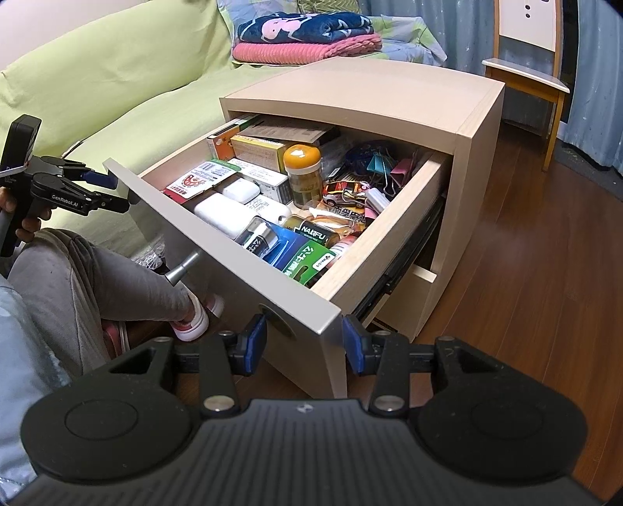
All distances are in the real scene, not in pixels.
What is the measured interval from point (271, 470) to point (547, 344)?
736mm

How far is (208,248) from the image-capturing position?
0.165 m

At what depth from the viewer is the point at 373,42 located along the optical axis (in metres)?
0.834

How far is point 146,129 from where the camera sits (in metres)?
0.634

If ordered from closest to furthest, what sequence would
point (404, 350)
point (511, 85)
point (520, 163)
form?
point (404, 350), point (511, 85), point (520, 163)

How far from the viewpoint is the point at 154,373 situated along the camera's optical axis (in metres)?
0.067

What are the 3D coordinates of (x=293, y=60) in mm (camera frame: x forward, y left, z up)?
(804, 48, 640)

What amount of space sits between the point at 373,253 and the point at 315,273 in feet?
0.269

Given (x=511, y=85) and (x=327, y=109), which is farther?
(x=511, y=85)

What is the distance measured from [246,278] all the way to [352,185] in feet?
0.798

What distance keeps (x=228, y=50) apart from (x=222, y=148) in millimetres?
912

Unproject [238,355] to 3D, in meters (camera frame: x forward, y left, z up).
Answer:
(0.090, 0.023, -0.032)

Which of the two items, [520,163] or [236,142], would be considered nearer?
[236,142]

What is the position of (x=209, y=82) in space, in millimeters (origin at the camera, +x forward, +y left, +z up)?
(860, 345, 613)

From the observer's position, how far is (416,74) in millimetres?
388

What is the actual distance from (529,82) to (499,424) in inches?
46.66

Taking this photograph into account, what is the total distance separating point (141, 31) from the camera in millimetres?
713

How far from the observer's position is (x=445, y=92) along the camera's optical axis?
313mm

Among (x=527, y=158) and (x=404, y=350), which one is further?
(x=527, y=158)

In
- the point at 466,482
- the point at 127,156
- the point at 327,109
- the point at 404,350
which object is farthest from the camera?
the point at 127,156

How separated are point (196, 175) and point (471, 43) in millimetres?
1373

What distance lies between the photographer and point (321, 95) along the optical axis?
350 millimetres

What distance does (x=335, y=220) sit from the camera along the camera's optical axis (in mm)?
342
